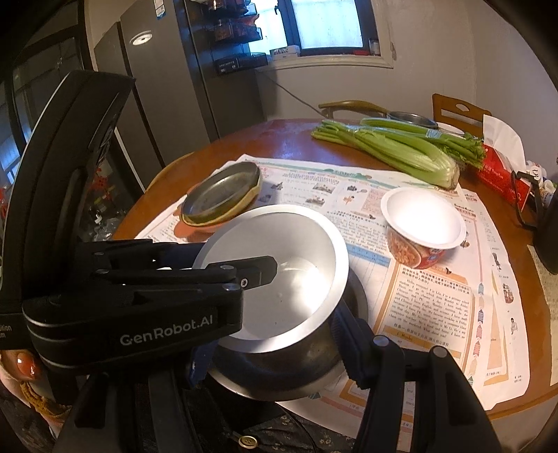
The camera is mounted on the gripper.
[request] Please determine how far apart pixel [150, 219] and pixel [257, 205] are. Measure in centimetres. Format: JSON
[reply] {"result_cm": 23.2}
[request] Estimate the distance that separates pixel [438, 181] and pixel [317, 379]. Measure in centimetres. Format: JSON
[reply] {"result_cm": 37.5}
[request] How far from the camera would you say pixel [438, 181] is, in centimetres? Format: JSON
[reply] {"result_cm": 29.2}
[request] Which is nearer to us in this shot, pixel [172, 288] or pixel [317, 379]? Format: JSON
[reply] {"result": "pixel [172, 288]"}
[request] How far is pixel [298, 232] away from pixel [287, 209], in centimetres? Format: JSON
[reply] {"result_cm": 1.8}
